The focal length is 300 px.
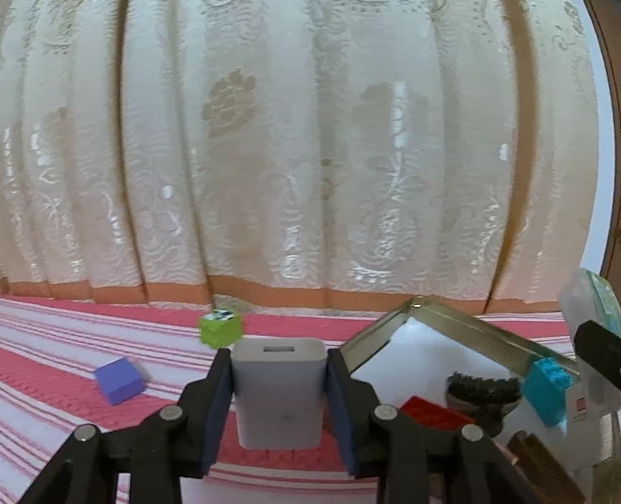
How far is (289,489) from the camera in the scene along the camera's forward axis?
0.491 ft

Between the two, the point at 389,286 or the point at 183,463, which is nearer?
the point at 183,463

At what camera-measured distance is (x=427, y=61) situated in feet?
0.93

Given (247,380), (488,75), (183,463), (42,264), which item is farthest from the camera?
(42,264)

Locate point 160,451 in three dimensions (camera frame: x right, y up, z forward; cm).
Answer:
(-3.6, -4.8, 5.3)

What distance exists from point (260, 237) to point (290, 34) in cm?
24.9

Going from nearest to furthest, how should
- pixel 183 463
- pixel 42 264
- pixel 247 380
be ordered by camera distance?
pixel 183 463 < pixel 247 380 < pixel 42 264

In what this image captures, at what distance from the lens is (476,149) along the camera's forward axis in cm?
33.9

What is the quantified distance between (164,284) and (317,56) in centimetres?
35.6

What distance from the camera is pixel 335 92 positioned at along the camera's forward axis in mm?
318

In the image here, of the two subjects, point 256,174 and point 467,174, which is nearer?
point 256,174

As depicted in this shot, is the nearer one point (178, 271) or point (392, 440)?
point (392, 440)

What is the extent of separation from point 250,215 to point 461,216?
286 mm

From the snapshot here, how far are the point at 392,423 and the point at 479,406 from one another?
184 mm

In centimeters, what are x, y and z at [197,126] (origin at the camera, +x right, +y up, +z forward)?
(-14.0, 16.7, 33.7)

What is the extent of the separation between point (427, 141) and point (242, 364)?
1.076ft

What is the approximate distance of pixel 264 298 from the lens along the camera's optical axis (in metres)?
0.38

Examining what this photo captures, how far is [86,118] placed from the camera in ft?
0.84

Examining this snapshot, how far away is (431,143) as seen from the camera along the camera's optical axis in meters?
0.32

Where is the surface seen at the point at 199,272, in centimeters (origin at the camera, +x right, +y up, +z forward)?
(-14.0, -2.5, 35.6)

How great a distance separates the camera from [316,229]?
1.145 ft

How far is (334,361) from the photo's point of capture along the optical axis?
0.347 feet

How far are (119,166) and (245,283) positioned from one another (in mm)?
226
